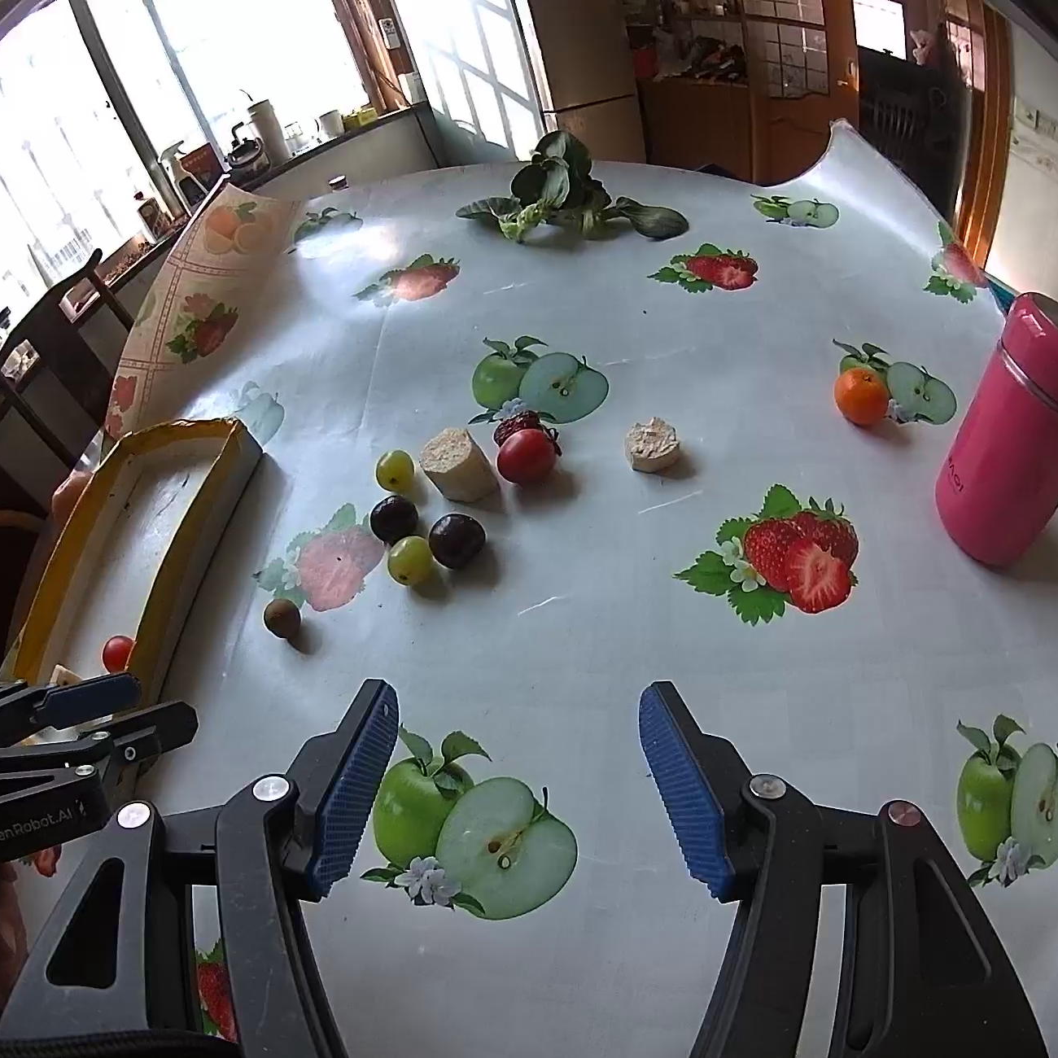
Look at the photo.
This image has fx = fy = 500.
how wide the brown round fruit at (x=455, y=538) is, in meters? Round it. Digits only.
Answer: 0.03
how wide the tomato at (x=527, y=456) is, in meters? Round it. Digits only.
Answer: 0.03
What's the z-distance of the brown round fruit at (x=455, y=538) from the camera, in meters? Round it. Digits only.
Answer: 0.25
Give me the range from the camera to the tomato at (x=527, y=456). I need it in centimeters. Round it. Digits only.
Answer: 27
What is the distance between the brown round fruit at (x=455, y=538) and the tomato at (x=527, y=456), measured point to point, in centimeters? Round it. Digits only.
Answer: 6
